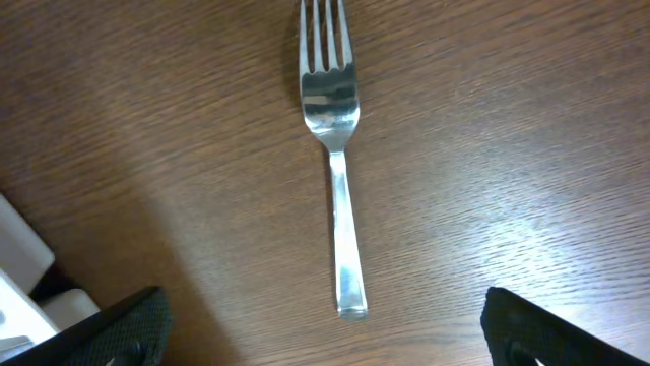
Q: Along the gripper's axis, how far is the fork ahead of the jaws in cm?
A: 8.5
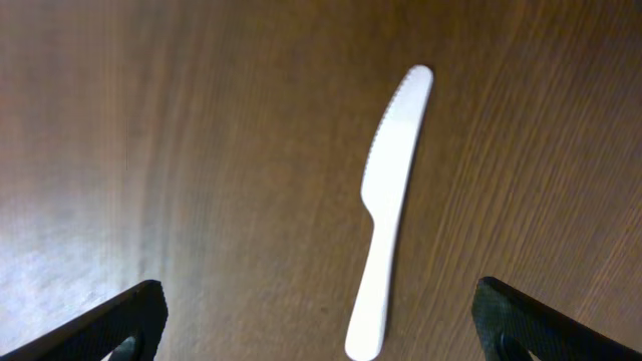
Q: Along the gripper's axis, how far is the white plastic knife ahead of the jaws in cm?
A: 8.7
